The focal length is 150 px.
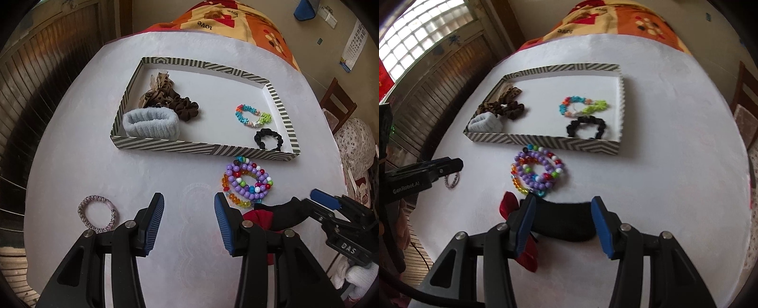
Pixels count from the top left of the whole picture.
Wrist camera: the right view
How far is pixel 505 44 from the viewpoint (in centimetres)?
57.9

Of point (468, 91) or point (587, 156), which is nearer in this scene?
point (587, 156)

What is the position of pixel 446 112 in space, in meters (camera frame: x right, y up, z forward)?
(-0.489, 0.210, 0.440)

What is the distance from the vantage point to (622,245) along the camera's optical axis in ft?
0.213

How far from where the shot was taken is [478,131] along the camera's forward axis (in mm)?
266

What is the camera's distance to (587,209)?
6.09 inches

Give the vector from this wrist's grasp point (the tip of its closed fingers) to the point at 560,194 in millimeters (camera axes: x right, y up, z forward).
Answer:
(-4, -9, 73)

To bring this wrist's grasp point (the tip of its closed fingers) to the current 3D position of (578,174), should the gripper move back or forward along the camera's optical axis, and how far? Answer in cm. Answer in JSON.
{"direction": "forward", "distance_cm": 8.0}

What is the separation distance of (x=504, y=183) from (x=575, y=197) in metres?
0.123

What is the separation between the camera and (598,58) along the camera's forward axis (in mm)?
309

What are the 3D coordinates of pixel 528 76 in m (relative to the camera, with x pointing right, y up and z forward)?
(-0.098, 0.246, 0.358)

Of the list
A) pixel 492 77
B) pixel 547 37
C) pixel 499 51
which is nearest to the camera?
pixel 547 37

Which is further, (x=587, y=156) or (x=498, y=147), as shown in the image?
(x=498, y=147)

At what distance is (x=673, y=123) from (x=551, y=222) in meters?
0.268

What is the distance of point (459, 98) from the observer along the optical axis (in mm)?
479

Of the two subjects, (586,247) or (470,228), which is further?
(470,228)

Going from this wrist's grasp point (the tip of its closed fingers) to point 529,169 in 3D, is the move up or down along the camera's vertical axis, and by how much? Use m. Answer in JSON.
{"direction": "up", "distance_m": 0.024}

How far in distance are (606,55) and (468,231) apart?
519 millimetres

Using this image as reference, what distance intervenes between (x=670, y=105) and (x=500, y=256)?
1.149 feet

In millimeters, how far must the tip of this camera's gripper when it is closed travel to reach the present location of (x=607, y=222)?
55

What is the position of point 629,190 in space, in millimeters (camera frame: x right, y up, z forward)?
(92, -39, 182)

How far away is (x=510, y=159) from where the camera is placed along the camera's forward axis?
250mm

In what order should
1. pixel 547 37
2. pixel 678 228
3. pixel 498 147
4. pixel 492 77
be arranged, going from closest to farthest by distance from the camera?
1. pixel 678 228
2. pixel 498 147
3. pixel 547 37
4. pixel 492 77

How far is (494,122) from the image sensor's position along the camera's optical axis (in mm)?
263

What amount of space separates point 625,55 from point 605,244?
42.4 cm

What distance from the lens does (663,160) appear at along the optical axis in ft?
0.610

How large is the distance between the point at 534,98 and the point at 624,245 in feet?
1.086
